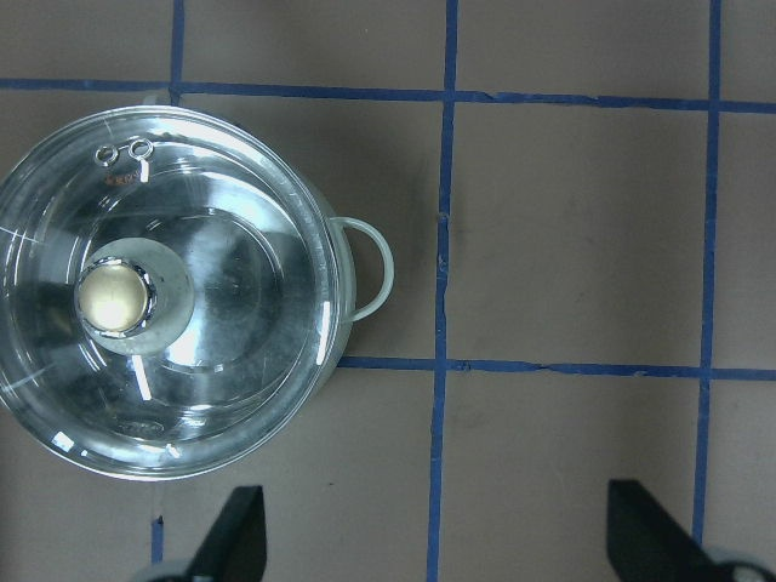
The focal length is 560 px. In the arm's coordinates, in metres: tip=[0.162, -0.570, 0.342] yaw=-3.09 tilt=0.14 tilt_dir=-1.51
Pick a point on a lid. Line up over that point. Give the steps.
Lid: pixel (171, 308)
Spot straight below the gripper: (406, 374)
Offset right in the picture: about -0.141 m
Offset up in the picture: about 0.058 m
Picture right, in the arm's axes = (cos(yaw), sin(yaw)) = (cos(-3.09), sin(-3.09)) = (-0.999, -0.052)
Picture up, in the arm's axes = (-sin(yaw), cos(yaw)) = (0.052, -0.999)
Move = offset right * picture right + offset up * picture up = -0.141 * (-0.999, -0.052) + 0.058 * (0.052, -0.999) = (0.144, -0.051) m
Target = tip + move = (0.162, -0.570) + (0.144, -0.051) = (0.306, -0.621) m
Distance to move = sqrt(0.144^2 + (-0.051)^2) = 0.153 m
Lined up before the move (within 0.02 m)? 0.153 >= 0.02, so no
